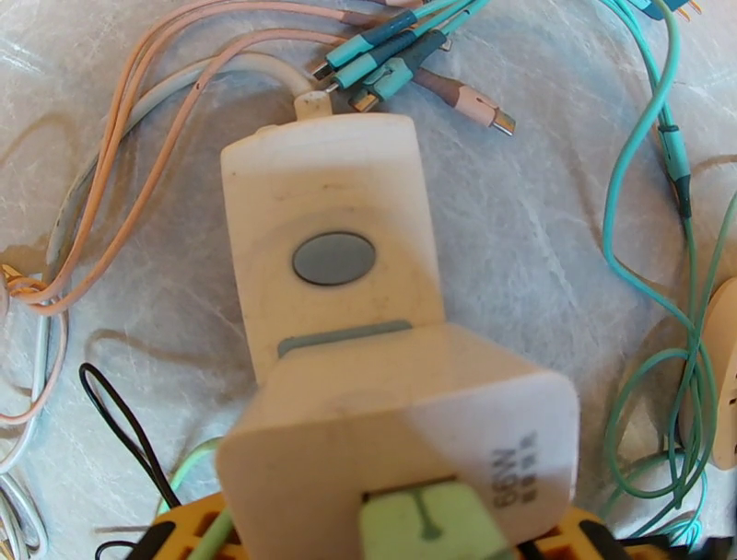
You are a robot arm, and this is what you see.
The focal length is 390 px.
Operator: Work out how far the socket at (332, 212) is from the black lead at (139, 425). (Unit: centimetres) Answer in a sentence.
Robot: The estimated distance from the black lead at (139, 425) to the socket at (332, 212) is 10.9 centimetres.
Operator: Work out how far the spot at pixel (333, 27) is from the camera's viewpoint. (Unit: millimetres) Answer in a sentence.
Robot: The z-distance from the camera to the spot at pixel (333, 27) is 111 millimetres.
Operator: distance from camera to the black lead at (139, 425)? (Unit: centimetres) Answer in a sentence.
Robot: The depth of the black lead at (139, 425) is 12.1 centimetres.
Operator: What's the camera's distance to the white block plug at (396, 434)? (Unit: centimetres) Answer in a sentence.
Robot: Along the camera's viewing axis, the white block plug at (396, 434) is 5.3 centimetres out.
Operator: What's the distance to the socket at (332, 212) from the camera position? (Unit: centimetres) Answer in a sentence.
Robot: The socket at (332, 212) lies at roughly 9.1 centimetres from the camera.
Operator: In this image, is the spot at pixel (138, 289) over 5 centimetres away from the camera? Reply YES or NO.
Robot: YES.
